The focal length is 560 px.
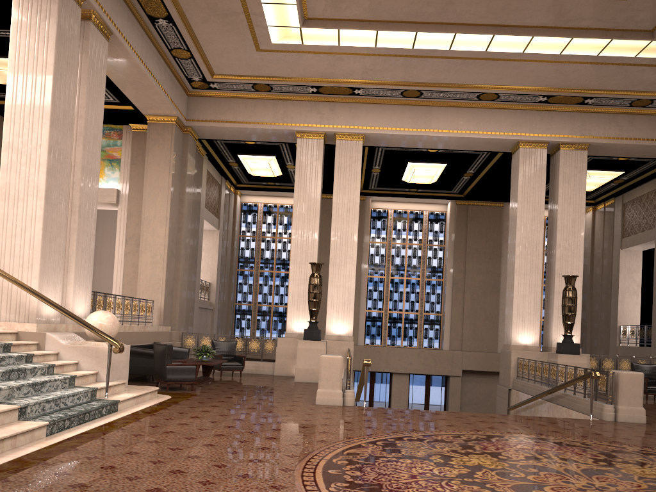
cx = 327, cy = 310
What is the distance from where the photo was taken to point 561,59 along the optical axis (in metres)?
12.2

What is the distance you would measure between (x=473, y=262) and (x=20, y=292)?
16405 millimetres

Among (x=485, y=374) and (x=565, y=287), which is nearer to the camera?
(x=565, y=287)

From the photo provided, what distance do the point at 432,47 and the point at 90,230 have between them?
790cm

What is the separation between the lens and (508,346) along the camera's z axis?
14.6m

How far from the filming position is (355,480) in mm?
4685

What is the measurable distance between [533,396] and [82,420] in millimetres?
9543

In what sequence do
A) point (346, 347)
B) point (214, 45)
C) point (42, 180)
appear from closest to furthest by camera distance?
point (42, 180)
point (214, 45)
point (346, 347)

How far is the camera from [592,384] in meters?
9.15

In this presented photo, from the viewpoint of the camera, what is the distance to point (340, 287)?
1460 centimetres

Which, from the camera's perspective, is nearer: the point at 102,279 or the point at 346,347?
the point at 346,347

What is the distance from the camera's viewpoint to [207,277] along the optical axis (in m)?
19.5

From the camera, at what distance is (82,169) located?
9.45m

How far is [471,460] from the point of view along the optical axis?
5.70 m

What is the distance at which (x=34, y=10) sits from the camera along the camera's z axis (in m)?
8.41

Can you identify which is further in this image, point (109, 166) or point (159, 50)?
point (109, 166)

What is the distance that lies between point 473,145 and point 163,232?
27.6 ft

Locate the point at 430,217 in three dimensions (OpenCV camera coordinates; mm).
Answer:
(3975, -3630, 21959)

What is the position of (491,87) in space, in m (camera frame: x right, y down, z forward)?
(3.95, -5.39, 13.62)

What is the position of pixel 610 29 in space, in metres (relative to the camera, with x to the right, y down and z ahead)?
(5.59, -5.55, 11.15)

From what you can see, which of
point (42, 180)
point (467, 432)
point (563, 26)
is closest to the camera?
point (467, 432)

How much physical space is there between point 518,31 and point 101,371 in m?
10.1

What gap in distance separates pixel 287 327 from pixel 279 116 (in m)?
5.45
